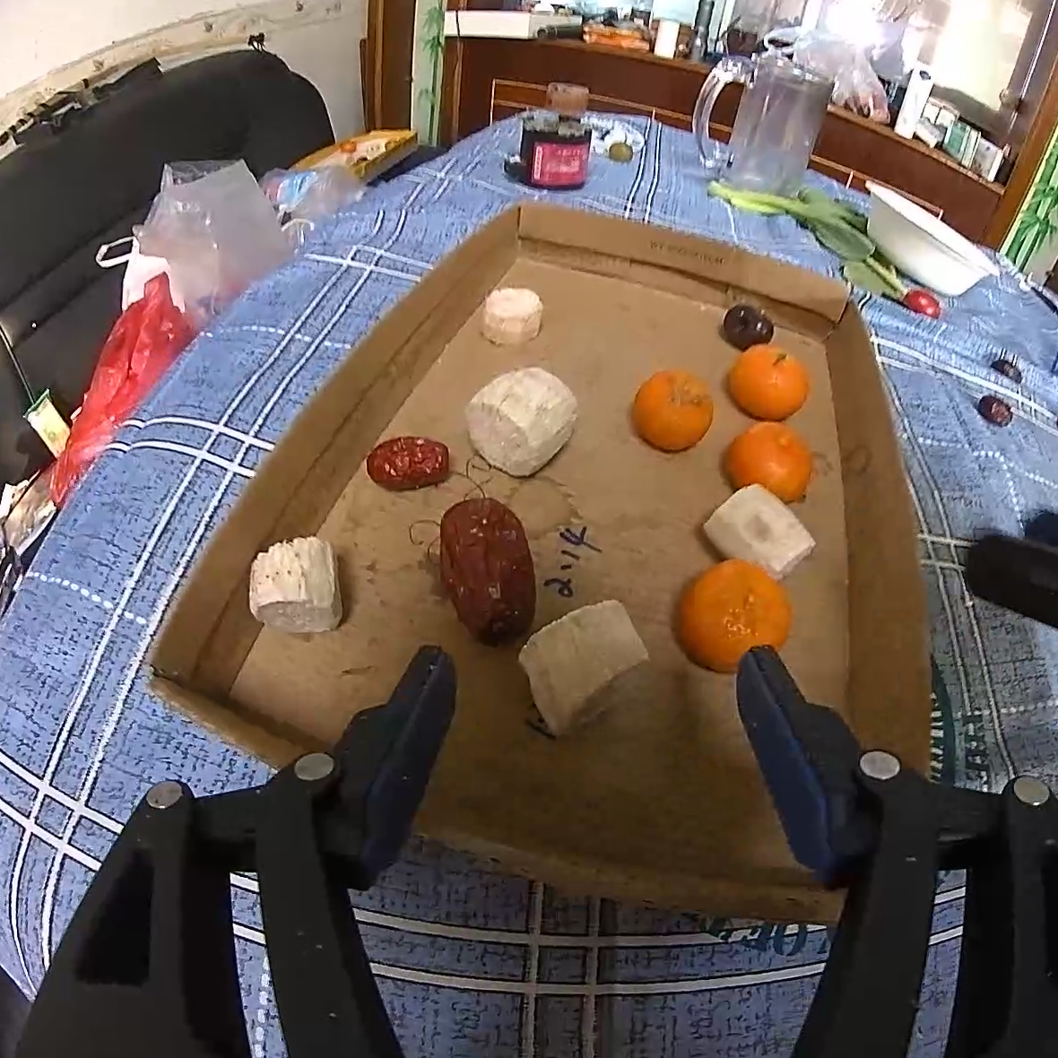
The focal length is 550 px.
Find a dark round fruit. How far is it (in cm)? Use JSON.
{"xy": [746, 325], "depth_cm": 26.7}
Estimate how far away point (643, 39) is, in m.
0.787
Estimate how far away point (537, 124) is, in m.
0.364
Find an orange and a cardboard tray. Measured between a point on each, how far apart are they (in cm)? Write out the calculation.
Orange: pixel (736, 608), depth ≈ 15.1 cm
Cardboard tray: pixel (646, 806), depth ≈ 13.7 cm
Difference in the image plane ≈ 6.0 cm
Depth difference = 15.1 - 13.7 = 1.4 cm
Distance = √(difference in the image plane² + depth difference²) = √(6.0² + 1.4²) = 6.2 cm
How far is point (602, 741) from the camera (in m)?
0.147
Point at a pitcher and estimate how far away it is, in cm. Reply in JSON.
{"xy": [786, 101], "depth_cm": 36.7}
